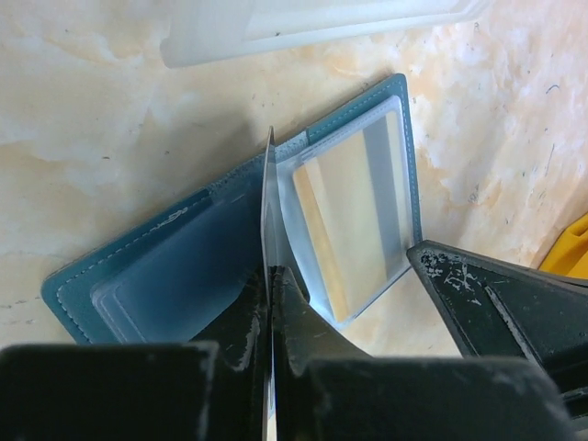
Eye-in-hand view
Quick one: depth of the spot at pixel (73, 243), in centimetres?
about 11.2 centimetres
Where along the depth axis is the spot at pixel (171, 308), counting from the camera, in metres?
about 0.134 metres
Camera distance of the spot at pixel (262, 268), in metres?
about 0.143 metres
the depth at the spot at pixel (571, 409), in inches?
about 1.3 inches
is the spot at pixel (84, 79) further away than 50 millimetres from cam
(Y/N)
Y
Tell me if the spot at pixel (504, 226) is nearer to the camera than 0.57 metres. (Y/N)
Y
